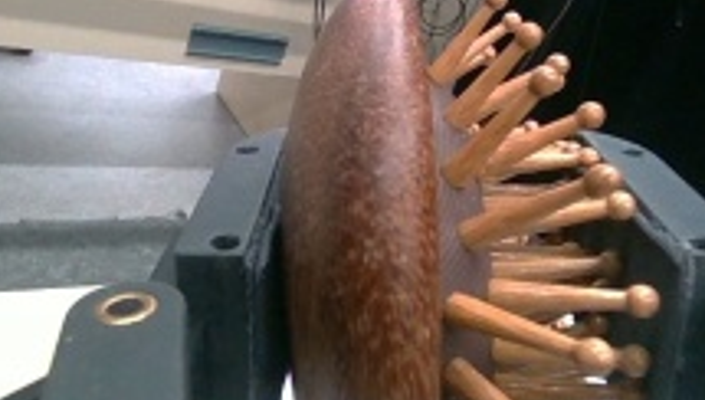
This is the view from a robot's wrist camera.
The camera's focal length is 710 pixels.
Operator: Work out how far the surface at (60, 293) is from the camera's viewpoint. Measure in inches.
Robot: Approx. 15.1 inches.
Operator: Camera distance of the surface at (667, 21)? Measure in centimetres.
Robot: Approx. 137.4 centimetres.
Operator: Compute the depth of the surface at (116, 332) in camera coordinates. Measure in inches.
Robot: Approx. 2.8 inches.
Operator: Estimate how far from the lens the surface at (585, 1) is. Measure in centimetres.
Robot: Approx. 129.7 centimetres.
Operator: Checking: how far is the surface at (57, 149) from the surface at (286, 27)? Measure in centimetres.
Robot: Approx. 58.2 centimetres.
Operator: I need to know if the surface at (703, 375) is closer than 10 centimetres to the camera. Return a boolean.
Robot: True
